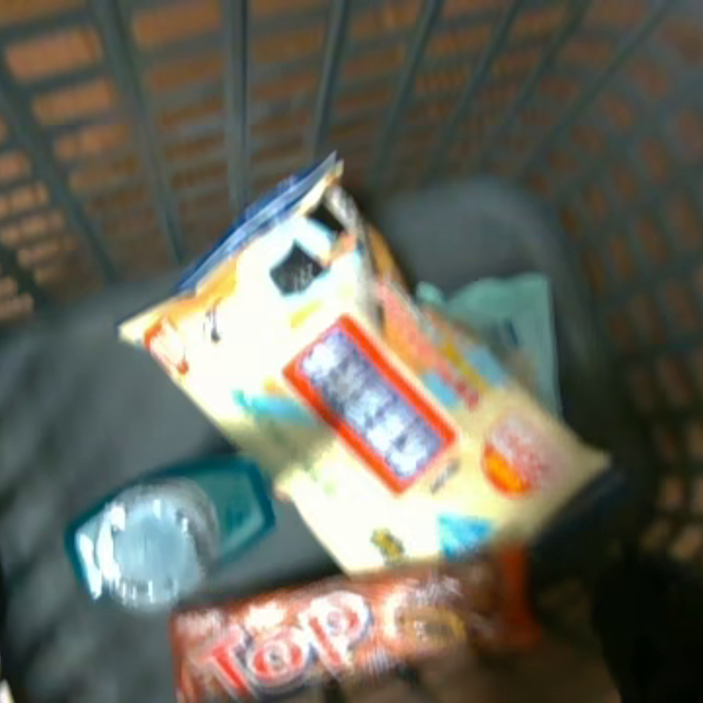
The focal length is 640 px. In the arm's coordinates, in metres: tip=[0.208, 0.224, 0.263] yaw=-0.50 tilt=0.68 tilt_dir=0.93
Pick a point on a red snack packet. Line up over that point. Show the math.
Red snack packet: at (340, 627)
Where the gripper would land: (251, 528)
Error right in the picture ≈ 0.048 m
Error up in the picture ≈ -0.051 m
Picture right, in the arm's axes = (cos(yaw), sin(yaw)) = (cos(-0.50), sin(-0.50)) = (0.878, -0.479)
Picture up, in the arm's axes = (-sin(yaw), cos(yaw)) = (0.479, 0.878)
Move = error right × picture right + error up × picture up = 0.048 × (0.878, -0.479) + (-0.051) × (0.479, 0.878) = (0.018, -0.068) m
Target = tip + move = (0.208, 0.224) + (0.018, -0.068) = (0.226, 0.156) m
Length of the move = √(0.018² + (-0.068)²) = 0.070 m
Already lined up (within 0.02 m)? 0.070 ≥ 0.02, so no
